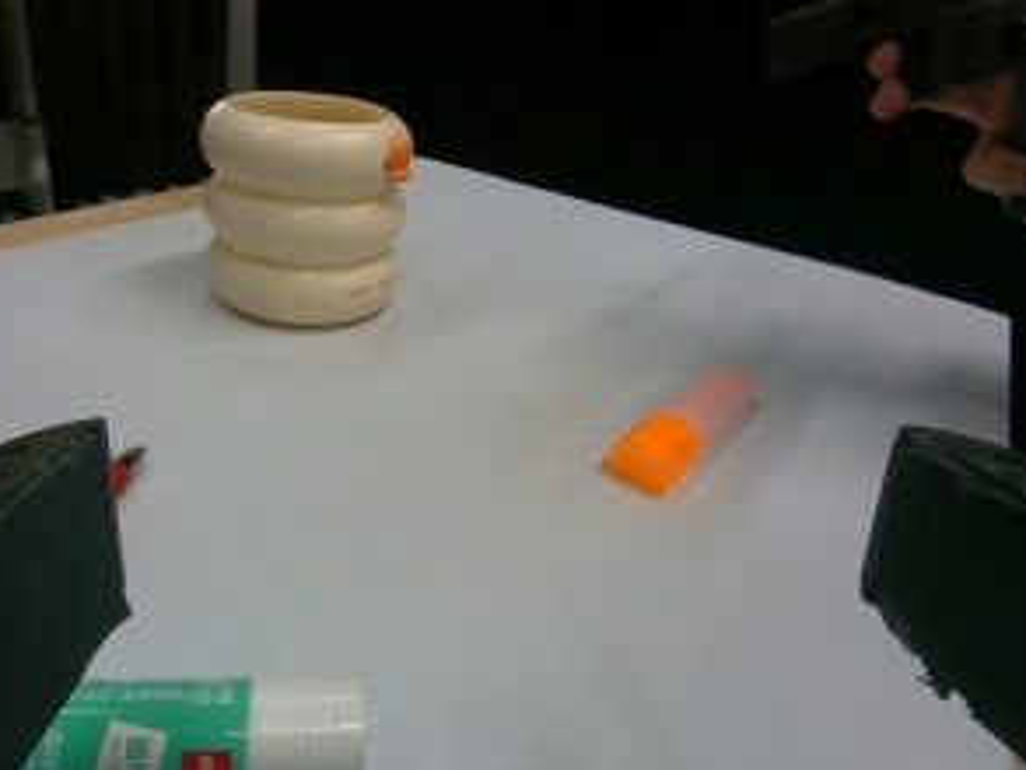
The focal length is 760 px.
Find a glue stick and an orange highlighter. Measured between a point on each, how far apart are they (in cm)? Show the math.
Glue stick: pixel (148, 740), depth: about 15.8 cm
Orange highlighter: pixel (653, 453), depth: about 29.3 cm
Gap across the image: about 15.6 cm
Depth gap = 29.3 - 15.8 = 13.5 cm
Total distance = sqrt(gap across the image^2 + depth gap^2) = sqrt(15.6^2 + 13.5^2) = 20.6 cm
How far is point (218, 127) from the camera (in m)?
0.350
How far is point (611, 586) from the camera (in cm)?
24.7
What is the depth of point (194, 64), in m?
2.489
